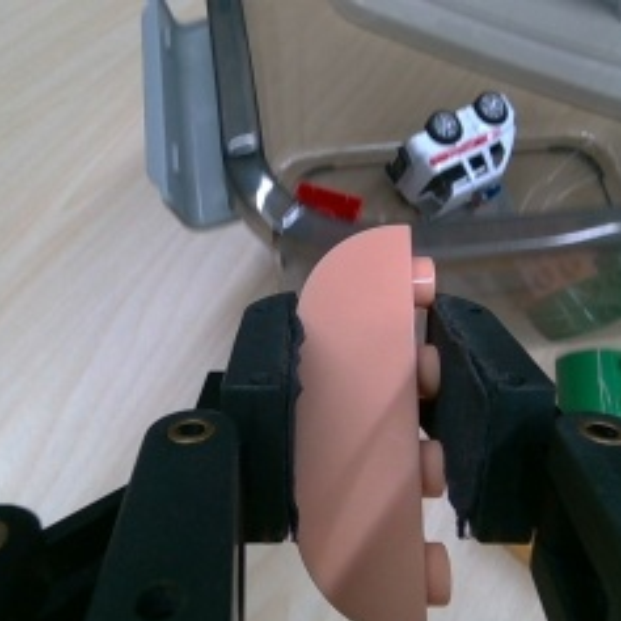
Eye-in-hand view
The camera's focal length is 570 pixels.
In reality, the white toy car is 63 mm wide.
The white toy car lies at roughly 261 mm from the camera.
